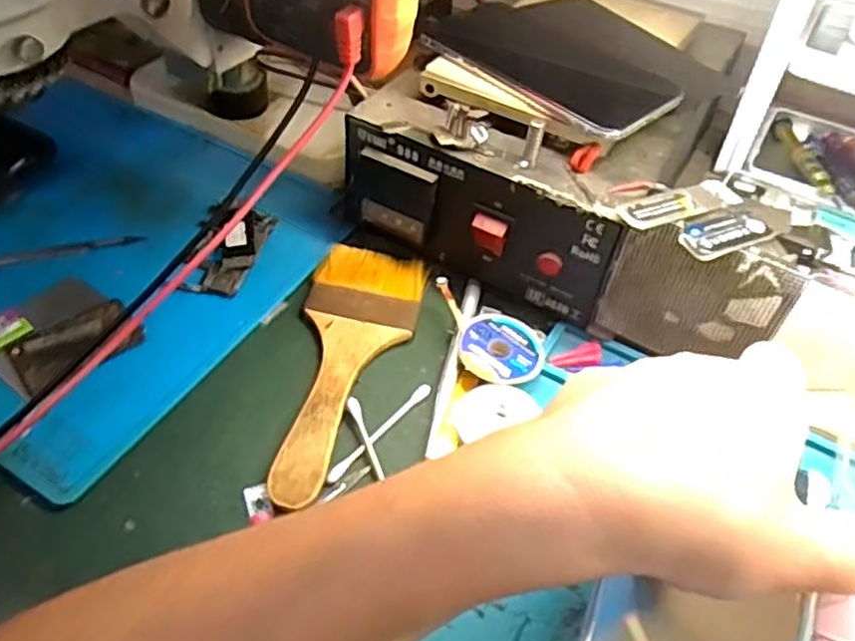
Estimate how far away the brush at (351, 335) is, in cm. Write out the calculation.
Edge pixels: (362, 248), (296, 510)
True span across the view ≈ 14.0 cm
Span in the image = √((362 - 296)² + (510 - 248)²) = 270 px
Focal length ≈ 710 px
Distance = focal length · true span / span in the image = 710 · 14.0 / 270 = 36.8 cm
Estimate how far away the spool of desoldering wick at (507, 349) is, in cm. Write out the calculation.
Edge pixels: (458, 350), (545, 350)
True span across the view ≈ 4.6 cm
Span in the image = 545 - 458 = 87 px
Distance = focal length · true span / span in the image = 710 · 4.6 / 87 = 37.5 cm
